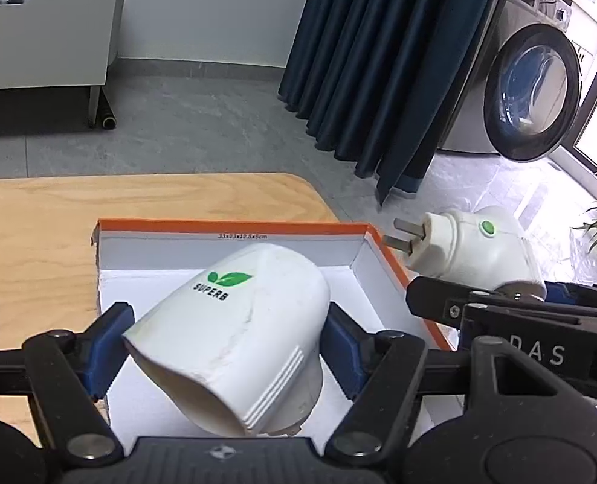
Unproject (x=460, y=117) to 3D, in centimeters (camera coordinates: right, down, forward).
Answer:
(64.3, -46.9, 163.4)

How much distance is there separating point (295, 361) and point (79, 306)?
22.4cm

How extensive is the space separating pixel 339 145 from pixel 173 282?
3.717 ft

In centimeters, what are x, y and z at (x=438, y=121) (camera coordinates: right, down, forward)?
(39.2, -31.9, 116.1)

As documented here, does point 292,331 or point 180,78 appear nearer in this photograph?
point 292,331

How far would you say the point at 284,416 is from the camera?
0.387 feet

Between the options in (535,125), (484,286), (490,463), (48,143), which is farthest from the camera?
(535,125)

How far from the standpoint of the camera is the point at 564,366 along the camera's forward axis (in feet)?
0.38

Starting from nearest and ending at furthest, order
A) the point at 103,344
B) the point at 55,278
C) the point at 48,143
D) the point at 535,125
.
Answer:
the point at 103,344 → the point at 55,278 → the point at 48,143 → the point at 535,125

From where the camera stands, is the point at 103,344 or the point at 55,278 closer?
the point at 103,344

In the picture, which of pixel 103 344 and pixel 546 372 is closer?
pixel 546 372

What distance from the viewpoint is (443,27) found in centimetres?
101.0

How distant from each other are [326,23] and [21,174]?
1048 millimetres

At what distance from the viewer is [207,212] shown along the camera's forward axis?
1.332ft

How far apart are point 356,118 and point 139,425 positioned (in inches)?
47.13

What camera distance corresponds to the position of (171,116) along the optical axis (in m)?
1.31

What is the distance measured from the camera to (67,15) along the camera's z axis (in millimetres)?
792

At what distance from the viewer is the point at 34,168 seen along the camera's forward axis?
92.6cm

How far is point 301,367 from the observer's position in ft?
0.40

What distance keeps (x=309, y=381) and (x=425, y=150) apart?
1186 mm

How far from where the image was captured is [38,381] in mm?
73

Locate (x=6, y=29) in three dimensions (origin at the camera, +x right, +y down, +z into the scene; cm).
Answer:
(-61.1, -45.5, 73.3)

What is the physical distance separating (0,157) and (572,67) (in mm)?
1636
